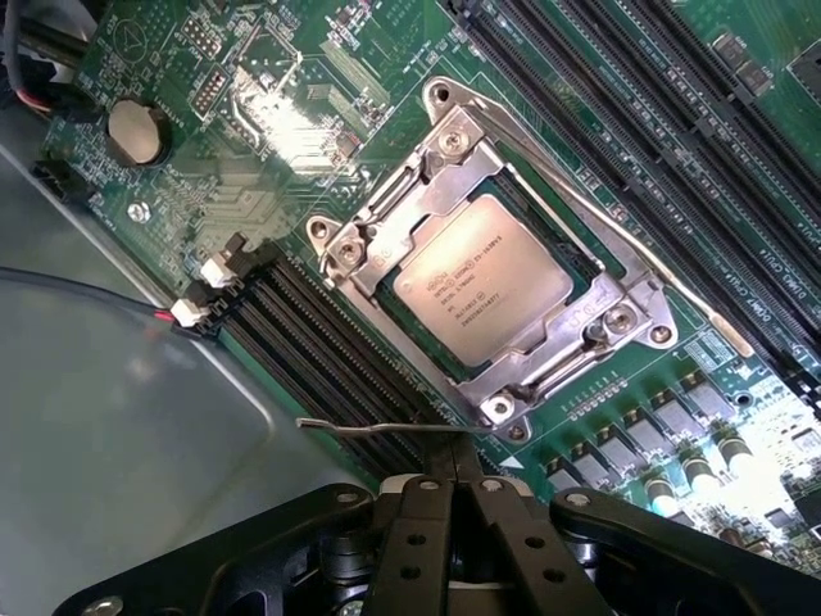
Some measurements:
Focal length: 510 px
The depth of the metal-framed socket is 14.8 cm.
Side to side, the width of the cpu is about 4.3 cm.
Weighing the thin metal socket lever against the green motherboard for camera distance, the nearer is the green motherboard.
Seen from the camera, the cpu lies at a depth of 15.2 cm.
